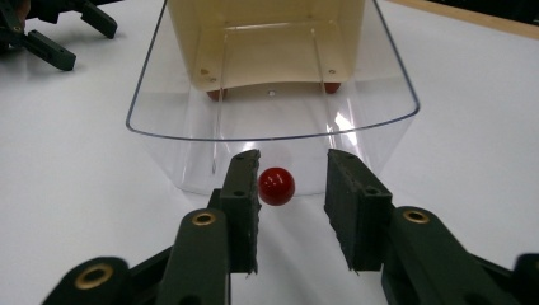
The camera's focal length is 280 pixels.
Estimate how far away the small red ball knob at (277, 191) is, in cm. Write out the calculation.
Physical size ≈ 1.6 cm
Endpoints: (277, 167), (277, 205)
Apparent size = 205 − 167 = 38 px
Depth = focal length × physical size / apparent size = 280 × 1.6 / 38 = 11.8 cm
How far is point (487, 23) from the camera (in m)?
0.357
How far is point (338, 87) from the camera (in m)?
0.222
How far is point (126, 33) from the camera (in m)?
0.357
